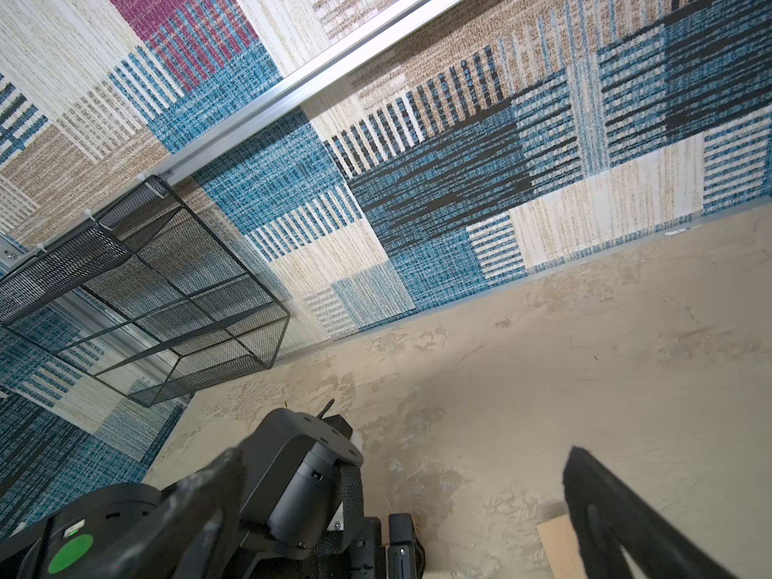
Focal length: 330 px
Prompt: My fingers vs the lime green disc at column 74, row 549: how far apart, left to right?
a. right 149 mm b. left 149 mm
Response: b

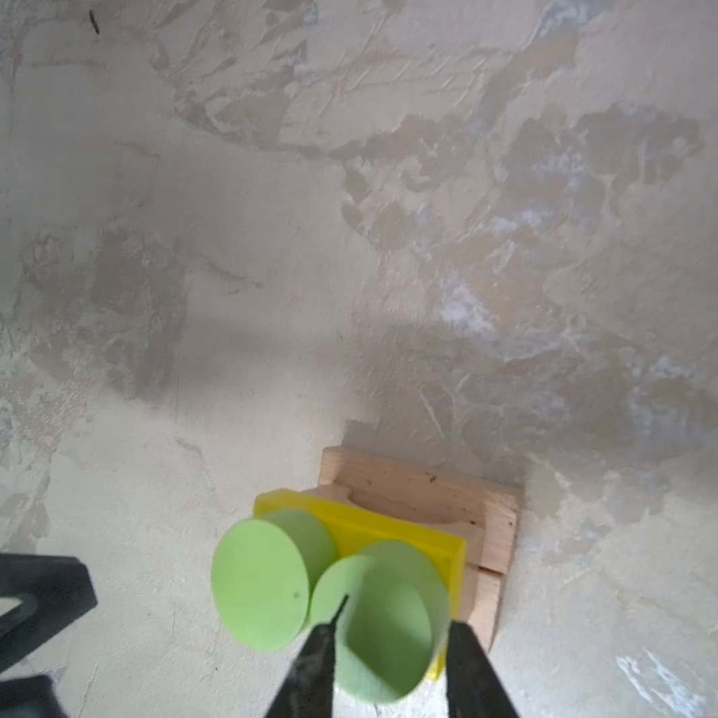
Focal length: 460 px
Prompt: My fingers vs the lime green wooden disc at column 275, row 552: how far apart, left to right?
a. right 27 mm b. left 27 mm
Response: b

